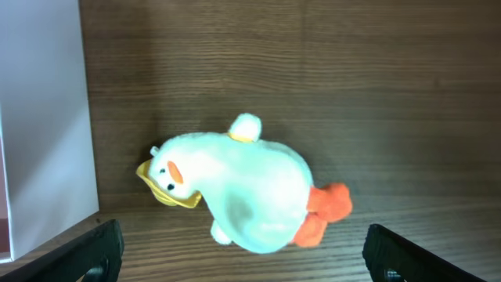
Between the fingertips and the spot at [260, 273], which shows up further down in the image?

the spot at [260, 273]

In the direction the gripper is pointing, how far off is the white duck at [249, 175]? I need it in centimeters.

6.9 cm

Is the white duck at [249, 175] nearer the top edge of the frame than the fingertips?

yes

